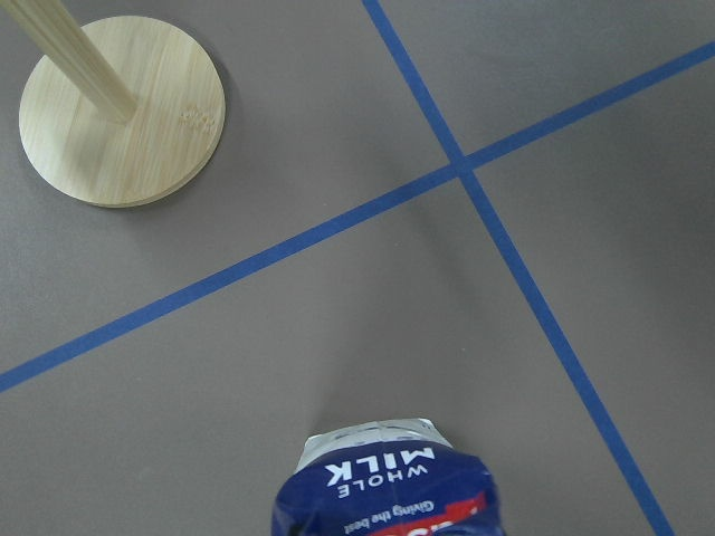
Prompt: Estimate the camera's range to the point at [496, 204]. Answer in inches.
Response: 13.0 inches

Prompt: What distance separates the point at [639, 318] from the camera? Answer in inches.
Response: 12.5 inches

Prompt: how far between the point at [496, 204] and the point at [218, 95]
Answer in inches.
Response: 7.5 inches

Prompt: What's the z-distance of the point at [508, 508] from the camera? Answer in inches.
Response: 11.7 inches

Prompt: Let me check the distance from the point at [508, 508] to the point at [95, 77]. Answer in inches.
Response: 13.1 inches

Prompt: Depth to the point at [239, 302], please. Answer in inches.
Response: 12.5 inches

Prompt: Quick one: depth of the point at [312, 437]? Answer in inches.
Response: 11.9 inches

Prompt: What depth does the camera see the point at [95, 77] at? Answer in inches.
Response: 11.0 inches

